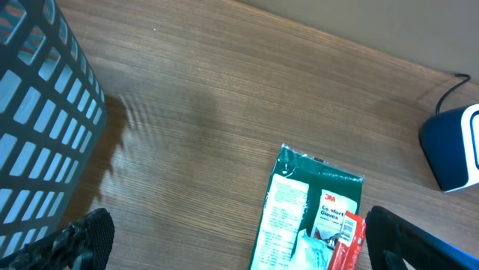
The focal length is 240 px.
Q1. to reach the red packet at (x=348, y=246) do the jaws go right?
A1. Yep.

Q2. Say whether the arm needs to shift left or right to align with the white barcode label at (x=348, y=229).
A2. right

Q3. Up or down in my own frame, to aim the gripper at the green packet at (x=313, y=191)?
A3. Go down.

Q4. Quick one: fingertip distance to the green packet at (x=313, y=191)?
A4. Roughly 27.2 centimeters.

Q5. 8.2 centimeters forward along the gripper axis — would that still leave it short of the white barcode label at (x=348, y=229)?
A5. Yep.

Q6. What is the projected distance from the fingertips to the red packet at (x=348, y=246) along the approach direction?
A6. Estimated 15.8 centimeters.

